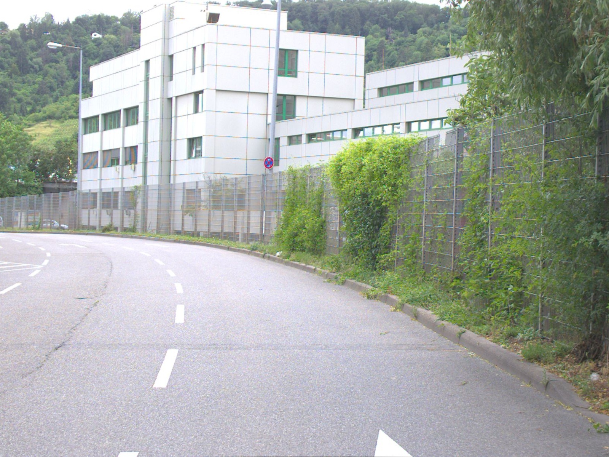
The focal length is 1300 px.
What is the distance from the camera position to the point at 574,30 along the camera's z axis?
11602mm

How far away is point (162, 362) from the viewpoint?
1305 centimetres

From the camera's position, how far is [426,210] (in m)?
22.1

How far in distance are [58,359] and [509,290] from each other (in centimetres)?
540

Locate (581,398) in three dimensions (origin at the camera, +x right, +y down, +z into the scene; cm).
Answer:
(218, 133, 1027)

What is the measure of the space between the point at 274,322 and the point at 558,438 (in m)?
9.02

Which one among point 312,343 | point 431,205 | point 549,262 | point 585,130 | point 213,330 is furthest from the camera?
point 431,205

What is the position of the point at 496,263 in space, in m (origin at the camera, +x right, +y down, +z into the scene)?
(2.36, 0.43, 15.99)

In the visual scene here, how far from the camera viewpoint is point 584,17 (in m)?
10.7

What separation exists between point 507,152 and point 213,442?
8.50 m

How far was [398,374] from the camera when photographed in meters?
12.4

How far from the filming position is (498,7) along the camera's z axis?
11.4 m

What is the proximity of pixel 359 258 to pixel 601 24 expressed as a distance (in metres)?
19.5

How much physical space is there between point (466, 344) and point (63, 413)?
6367 mm

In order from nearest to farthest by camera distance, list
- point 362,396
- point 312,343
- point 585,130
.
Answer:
point 362,396, point 585,130, point 312,343

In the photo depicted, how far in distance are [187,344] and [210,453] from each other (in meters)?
6.63

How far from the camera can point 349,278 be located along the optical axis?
2679 cm

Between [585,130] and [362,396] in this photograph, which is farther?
[585,130]

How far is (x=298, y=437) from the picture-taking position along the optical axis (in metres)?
8.73

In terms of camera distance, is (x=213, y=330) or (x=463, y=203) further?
(x=463, y=203)

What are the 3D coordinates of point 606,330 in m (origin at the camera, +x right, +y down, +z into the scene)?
(2.67, 0.90, 11.51)

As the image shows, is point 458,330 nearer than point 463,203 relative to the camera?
Yes

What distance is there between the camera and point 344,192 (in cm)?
3077
